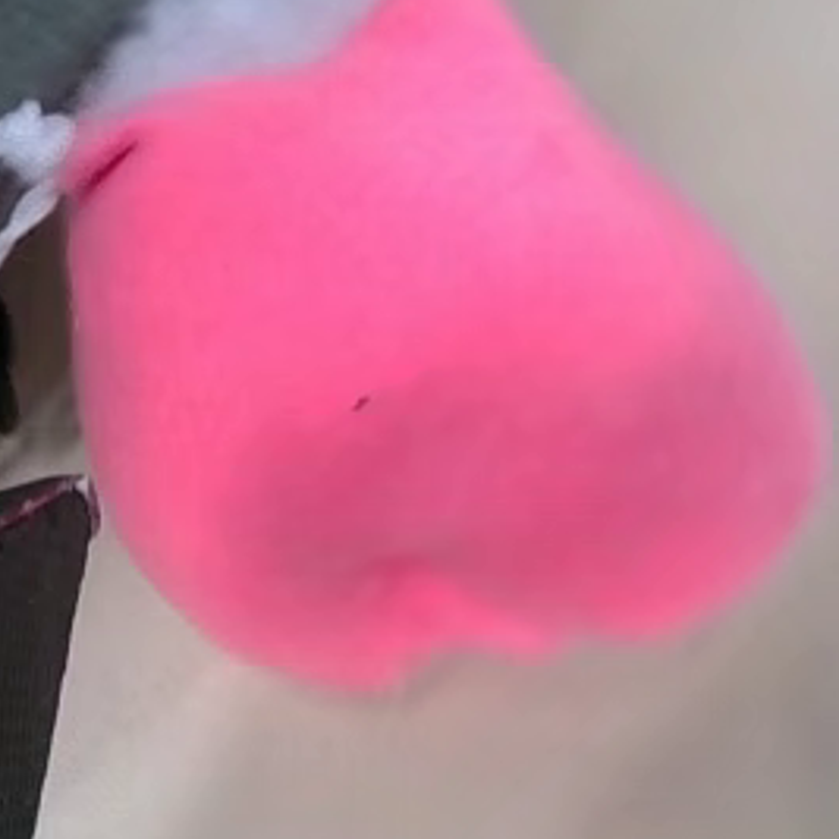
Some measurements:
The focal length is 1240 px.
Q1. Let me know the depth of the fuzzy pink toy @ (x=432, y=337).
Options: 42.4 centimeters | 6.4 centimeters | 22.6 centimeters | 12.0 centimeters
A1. 12.0 centimeters

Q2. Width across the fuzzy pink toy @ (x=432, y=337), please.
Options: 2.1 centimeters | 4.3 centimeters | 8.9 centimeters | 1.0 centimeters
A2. 8.9 centimeters

